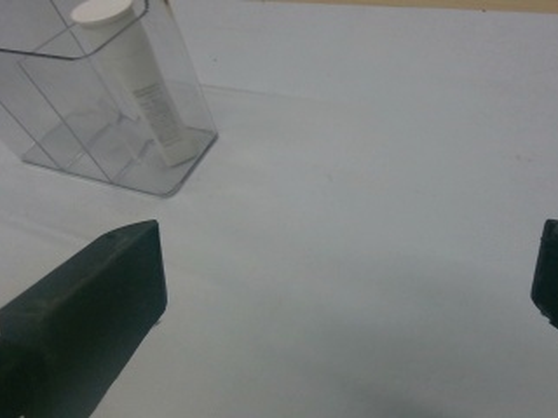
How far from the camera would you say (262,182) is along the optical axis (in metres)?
0.22

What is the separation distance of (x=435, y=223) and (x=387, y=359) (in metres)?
0.07

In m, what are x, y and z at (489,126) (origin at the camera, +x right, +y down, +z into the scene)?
(0.125, -0.049, 0.214)

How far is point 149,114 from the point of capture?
196mm

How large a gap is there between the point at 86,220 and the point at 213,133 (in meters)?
0.09

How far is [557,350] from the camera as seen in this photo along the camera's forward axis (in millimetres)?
135

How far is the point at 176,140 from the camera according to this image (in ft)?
0.71

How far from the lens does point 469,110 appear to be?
225 mm

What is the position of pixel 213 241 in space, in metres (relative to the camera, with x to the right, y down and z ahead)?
(-0.033, 0.016, 0.196)

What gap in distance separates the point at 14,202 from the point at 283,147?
165 mm

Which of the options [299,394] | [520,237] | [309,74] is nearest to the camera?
[299,394]

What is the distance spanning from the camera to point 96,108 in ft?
0.58

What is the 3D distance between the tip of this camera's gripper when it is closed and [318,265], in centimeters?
6.8

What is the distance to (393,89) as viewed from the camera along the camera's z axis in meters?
0.25

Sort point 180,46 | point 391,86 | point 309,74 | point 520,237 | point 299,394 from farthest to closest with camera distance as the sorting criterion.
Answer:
point 309,74
point 391,86
point 180,46
point 520,237
point 299,394

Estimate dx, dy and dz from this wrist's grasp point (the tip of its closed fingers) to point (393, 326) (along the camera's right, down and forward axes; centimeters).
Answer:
(2.9, 4.0, 4.1)

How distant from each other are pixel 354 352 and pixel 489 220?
0.303 ft

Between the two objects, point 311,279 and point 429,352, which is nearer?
point 429,352

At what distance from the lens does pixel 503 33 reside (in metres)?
0.27

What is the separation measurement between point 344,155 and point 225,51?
0.16 meters

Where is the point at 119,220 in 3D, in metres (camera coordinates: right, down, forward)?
(-0.087, 0.006, 0.216)

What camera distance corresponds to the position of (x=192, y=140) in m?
0.23

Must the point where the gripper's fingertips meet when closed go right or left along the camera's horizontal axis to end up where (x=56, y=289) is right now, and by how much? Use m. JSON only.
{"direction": "left", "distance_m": 0.054}

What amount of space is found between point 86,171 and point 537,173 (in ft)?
0.84

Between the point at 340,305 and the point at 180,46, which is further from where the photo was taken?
the point at 180,46

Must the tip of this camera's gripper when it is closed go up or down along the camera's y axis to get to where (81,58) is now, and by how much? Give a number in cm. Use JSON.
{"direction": "up", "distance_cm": 6.8}
